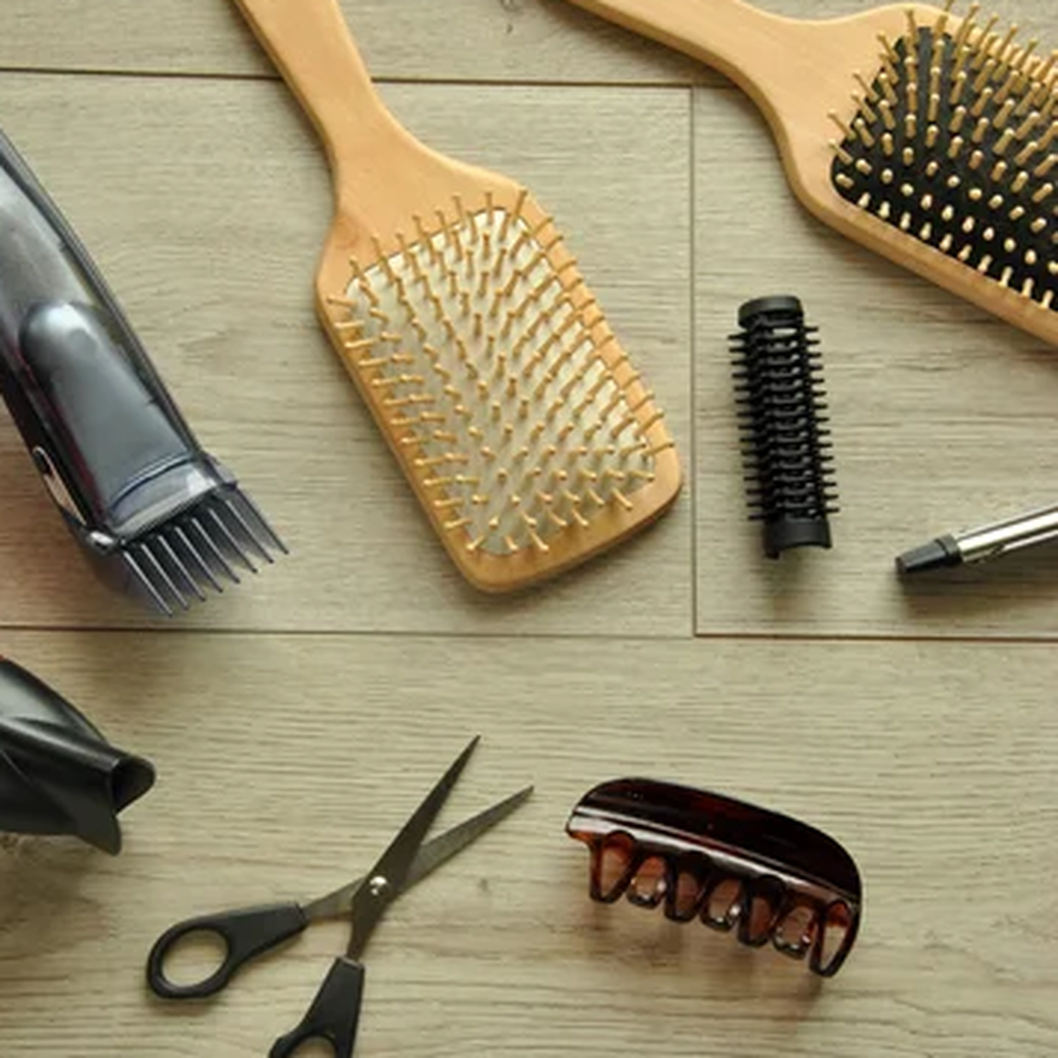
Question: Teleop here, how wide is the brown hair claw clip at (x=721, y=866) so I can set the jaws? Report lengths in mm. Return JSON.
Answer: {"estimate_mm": 43}

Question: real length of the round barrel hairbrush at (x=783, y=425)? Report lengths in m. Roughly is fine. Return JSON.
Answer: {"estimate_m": 0.08}

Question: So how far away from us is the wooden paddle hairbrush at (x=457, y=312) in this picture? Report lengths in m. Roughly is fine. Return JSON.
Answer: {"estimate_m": 1.09}

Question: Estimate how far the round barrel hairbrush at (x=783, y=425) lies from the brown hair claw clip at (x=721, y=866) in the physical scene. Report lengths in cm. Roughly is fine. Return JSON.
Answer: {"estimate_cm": 15}

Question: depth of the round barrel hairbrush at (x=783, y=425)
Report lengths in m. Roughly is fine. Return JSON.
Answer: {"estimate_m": 1.08}

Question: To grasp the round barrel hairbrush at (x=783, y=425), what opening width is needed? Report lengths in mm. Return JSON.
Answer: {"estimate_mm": 28}

